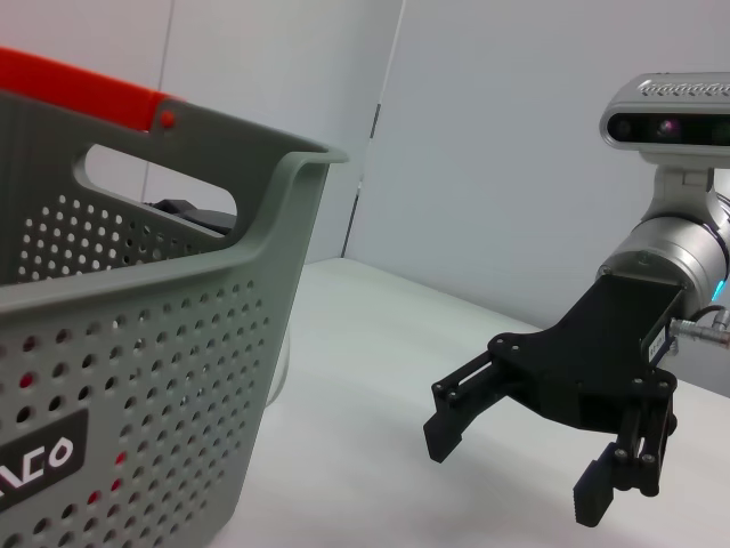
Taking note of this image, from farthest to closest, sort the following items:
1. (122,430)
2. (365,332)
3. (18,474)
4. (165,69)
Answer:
(365,332), (165,69), (122,430), (18,474)

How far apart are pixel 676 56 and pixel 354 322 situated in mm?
452

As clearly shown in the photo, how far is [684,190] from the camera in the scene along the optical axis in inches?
15.66

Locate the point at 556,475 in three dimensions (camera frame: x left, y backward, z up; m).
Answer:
(-0.137, -0.483, -0.136)

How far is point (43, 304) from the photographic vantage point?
0.17 m

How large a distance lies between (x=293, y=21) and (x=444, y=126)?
0.26 m

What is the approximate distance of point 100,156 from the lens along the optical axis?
52.5cm

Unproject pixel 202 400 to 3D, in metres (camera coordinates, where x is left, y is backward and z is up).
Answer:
(0.059, -0.267, -0.047)

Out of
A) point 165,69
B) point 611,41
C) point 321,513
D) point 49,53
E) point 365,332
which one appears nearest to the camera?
point 321,513

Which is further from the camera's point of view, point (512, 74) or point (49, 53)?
point (512, 74)

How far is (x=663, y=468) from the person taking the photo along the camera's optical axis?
21.07 inches

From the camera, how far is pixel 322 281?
31.33 inches

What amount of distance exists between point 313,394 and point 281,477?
0.375 feet

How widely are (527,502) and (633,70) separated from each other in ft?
1.76

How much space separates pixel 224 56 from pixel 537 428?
408 millimetres

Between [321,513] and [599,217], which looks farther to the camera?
[599,217]

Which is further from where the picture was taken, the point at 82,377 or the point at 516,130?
the point at 516,130

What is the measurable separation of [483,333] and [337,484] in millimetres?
382

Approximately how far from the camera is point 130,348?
0.22 m

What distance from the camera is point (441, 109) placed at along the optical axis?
2.818 ft

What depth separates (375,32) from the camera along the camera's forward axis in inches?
32.58

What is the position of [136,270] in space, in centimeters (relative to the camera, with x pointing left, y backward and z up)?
(6.4, -20.4, 0.3)

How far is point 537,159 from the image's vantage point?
0.82 metres
